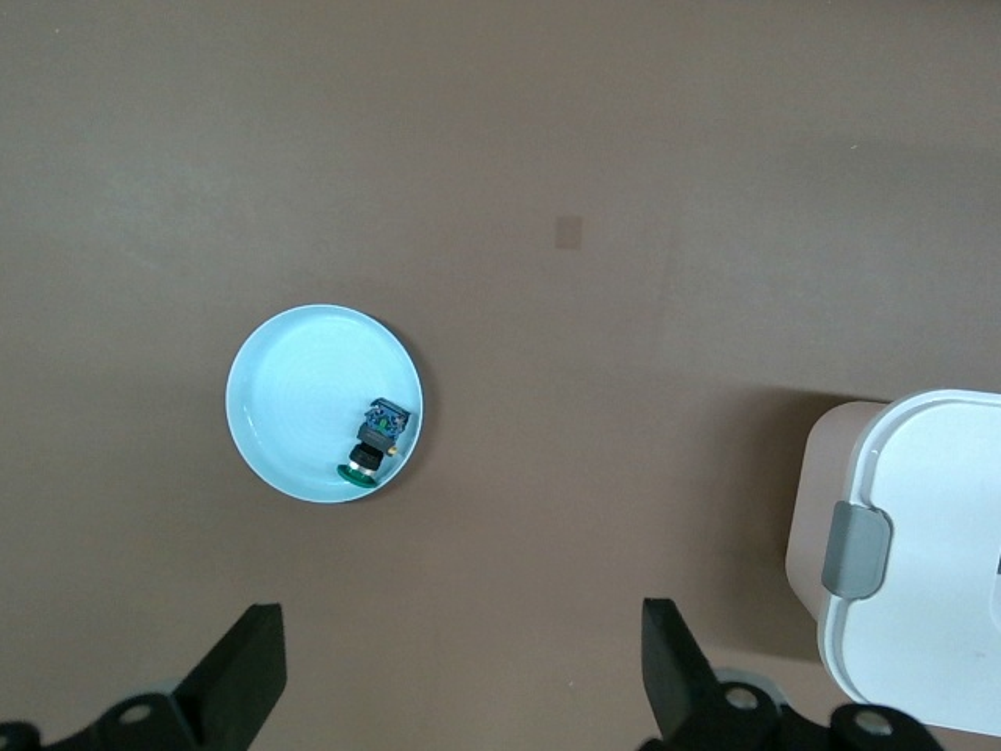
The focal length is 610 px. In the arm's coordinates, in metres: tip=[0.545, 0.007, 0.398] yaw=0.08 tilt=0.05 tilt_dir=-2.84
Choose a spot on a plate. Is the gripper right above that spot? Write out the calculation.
Plate: pixel (307, 374)
Going straight down, the gripper lands at: (516, 405)
Offset right in the picture ≈ -0.196 m
Offset up in the picture ≈ 0.033 m
Picture right, in the arm's axes = (cos(yaw), sin(yaw)) = (cos(0.08), sin(0.08)) = (0.997, 0.080)
Picture up, in the arm's axes = (-sin(yaw), cos(yaw)) = (-0.080, 0.997)
Move = offset right × picture right + offset up × picture up = -0.196 × (0.997, 0.080) + 0.033 × (-0.080, 0.997) = (-0.198, 0.017) m
Target = tip + move = (0.545, 0.007) + (-0.198, 0.017) = (0.347, 0.024) m
Distance to move = √((-0.198)² + 0.017²) = 0.199 m
Lined up (within 0.02 m)? 0.199 ≥ 0.02, so no
